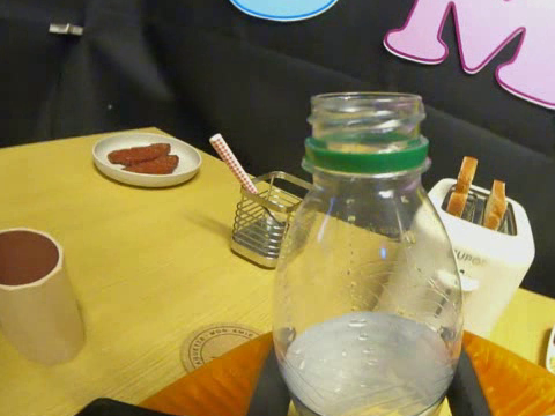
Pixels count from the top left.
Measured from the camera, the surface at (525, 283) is 587 mm away.
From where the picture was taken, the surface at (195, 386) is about 108 mm away.
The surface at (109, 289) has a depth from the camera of 367 mm.
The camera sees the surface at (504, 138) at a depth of 532 mm.
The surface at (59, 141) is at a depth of 747 mm.
